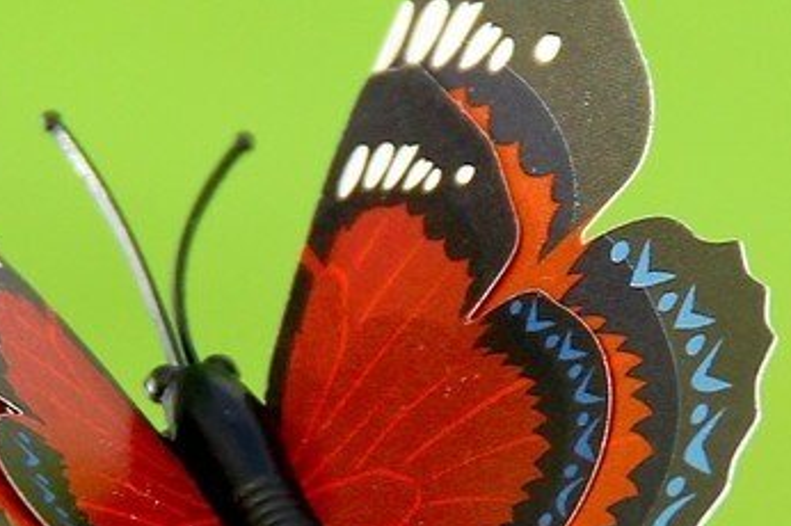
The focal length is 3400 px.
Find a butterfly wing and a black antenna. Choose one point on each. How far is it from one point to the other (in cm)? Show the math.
Butterfly wing: at (510, 314), depth ≈ 22.1 cm
Black antenna: at (120, 236), depth ≈ 22.1 cm
Gap in the image plane ≈ 2.6 cm
Depth gap = 22.1 - 22.1 = 0.0 cm
Straight-line distance = √(gap in the image plane² + depth gap²) = √(2.6² + 0.0²) = 2.6 cm
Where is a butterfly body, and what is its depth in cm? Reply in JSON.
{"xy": [268, 520], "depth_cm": 21.4}
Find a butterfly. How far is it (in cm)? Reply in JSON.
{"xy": [387, 367], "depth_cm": 22.4}
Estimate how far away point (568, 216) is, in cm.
22.0
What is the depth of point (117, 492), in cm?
21.0
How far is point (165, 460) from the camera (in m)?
0.218
